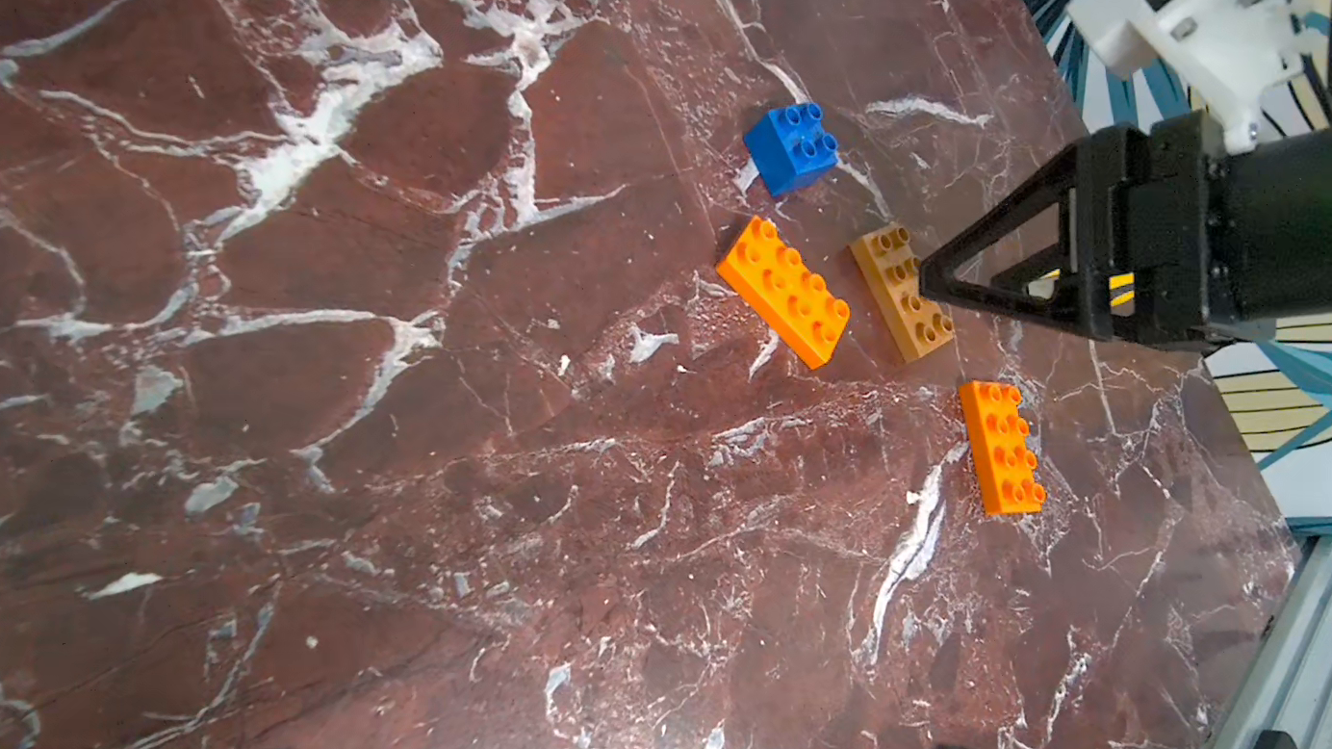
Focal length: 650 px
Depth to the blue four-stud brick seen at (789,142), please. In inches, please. Roughly 11.9 inches from the viewpoint.
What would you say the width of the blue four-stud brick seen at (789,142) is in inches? I'd estimate 1.5 inches.
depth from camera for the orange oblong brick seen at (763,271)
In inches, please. Maybe 11.3 inches.
